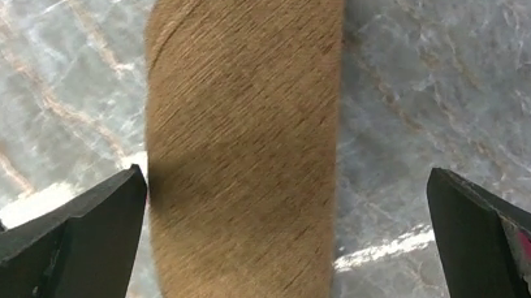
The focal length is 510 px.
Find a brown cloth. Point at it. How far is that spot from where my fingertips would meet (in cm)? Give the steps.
Where the fingertips would meet: at (285, 183), depth: about 14.9 cm
Brown cloth: at (244, 29), depth: about 14.3 cm
Forward = object depth - fingertip depth = 14.3 - 14.9 = -0.6 cm
Right of the fingertips: about -1.1 cm
Down from the fingertips: about -4.4 cm
Straight-line distance = sqrt(forward^2 + right^2 + down^2) = sqrt((-0.6)^2 + (-1.1)^2 + (-4.4)^2) = 4.6 cm
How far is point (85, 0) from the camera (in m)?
0.169
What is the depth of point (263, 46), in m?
0.144
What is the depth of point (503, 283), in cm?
9.9
